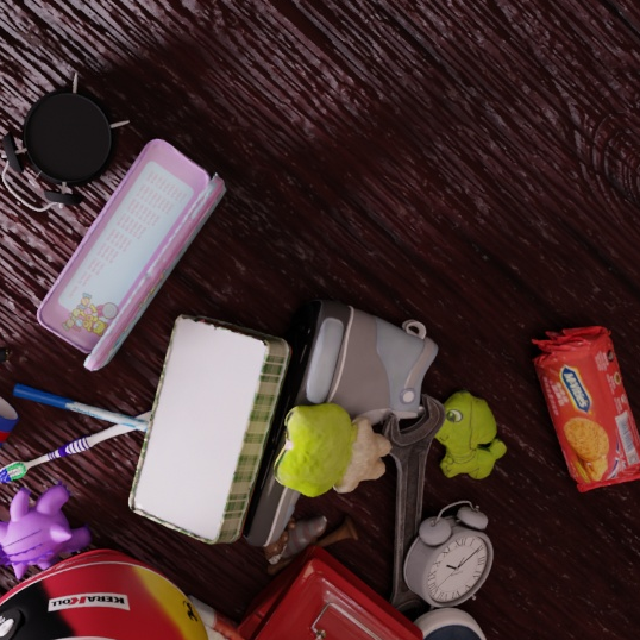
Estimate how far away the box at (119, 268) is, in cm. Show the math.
Edges: (192, 161), (67, 343)
True size ~ 20.5 cm
Apparent size = sqrt((192 - 67)**2 + (343 - 161)**2) = 221 px
Focal length ~ 1090 px
Depth = focal length * true size / apparent size = 1090 * 20.5 / 221 = 101.1 cm
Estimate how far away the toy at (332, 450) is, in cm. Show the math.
Edges: (281, 449), (391, 449)
True size ~ 10.2 cm
Apparent size = 391 - 281 = 110 px
Depth = focal length * true size / apparent size = 1090 * 10.2 / 110 = 101.1 cm
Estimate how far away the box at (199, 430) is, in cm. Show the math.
Edges: (235, 325), (181, 533)
True size ~ 20.7 cm
Apparent size = sqrt((235 - 181)**2 + (533 - 325)**2) = 215 px
Depth = focal length * true size / apparent size = 1090 * 20.7 / 215 = 104.9 cm
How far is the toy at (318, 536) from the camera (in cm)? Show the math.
Edges: (265, 555), (350, 518)
True size ~ 9.5 cm
Apparent size = sqrt((350 - 265)**2 + (555 - 518)**2) = 93 px
Depth = focal length * true size / apparent size = 1090 * 9.5 / 93 = 111.3 cm
